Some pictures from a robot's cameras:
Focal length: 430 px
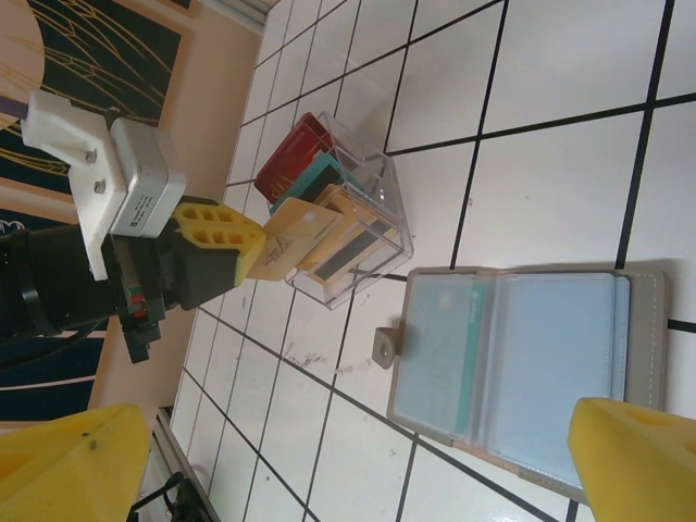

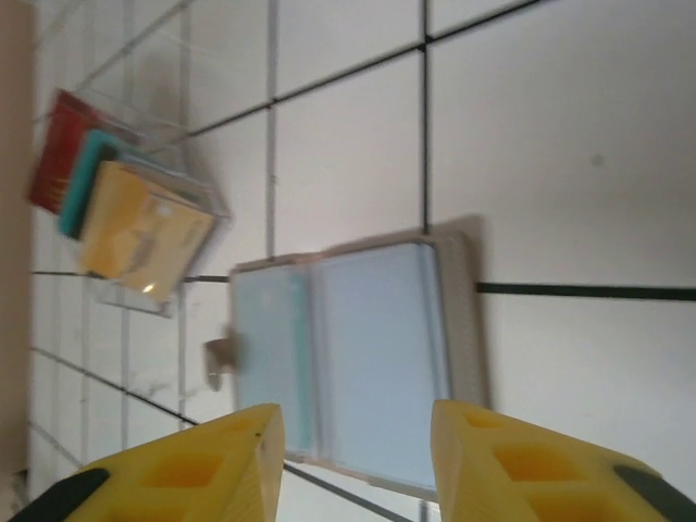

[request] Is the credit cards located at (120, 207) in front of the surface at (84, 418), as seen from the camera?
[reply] Yes
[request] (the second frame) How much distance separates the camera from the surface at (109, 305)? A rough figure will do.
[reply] The depth is 395 mm.
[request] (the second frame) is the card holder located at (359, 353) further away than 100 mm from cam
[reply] Yes
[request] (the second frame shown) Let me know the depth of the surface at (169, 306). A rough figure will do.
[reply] Estimated at 309 mm.
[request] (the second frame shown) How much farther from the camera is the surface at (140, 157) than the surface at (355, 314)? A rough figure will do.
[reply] 74 mm more distance.
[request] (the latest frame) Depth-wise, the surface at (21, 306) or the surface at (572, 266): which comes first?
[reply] The surface at (572, 266).
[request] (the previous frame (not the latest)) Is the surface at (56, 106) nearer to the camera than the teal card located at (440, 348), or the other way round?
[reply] Should be the surface at (56, 106).
